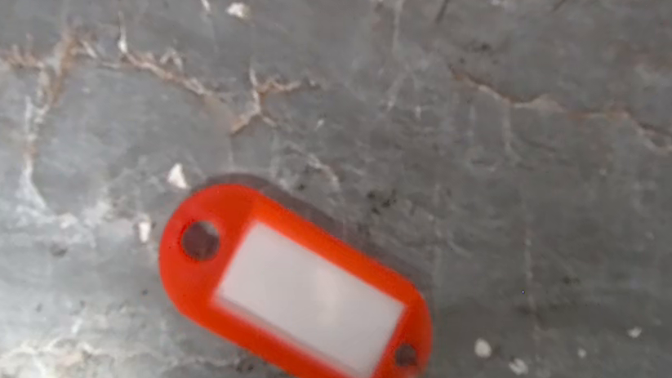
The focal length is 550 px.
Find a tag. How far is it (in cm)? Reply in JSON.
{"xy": [263, 277], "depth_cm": 9.1}
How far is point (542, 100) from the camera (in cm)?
9.4
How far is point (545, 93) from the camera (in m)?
0.094
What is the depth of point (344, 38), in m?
0.091
